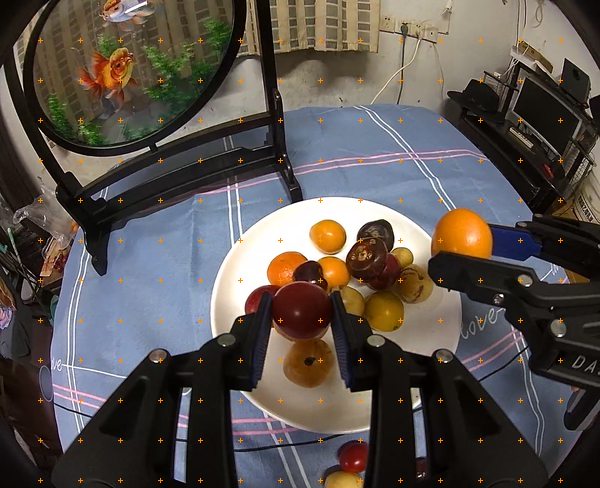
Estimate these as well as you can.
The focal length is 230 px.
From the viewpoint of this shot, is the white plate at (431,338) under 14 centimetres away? no
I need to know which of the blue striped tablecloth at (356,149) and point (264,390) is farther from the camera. the blue striped tablecloth at (356,149)
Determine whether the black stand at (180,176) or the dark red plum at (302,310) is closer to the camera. the dark red plum
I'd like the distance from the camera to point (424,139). 37.6 centimetres
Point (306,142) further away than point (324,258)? yes
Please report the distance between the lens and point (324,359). 17.3 centimetres
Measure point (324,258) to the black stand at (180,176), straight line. 23.8 centimetres
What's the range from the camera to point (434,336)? 19.0 centimetres
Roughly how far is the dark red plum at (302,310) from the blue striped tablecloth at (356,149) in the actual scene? 33.1 centimetres
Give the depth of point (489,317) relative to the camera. 19.7 centimetres
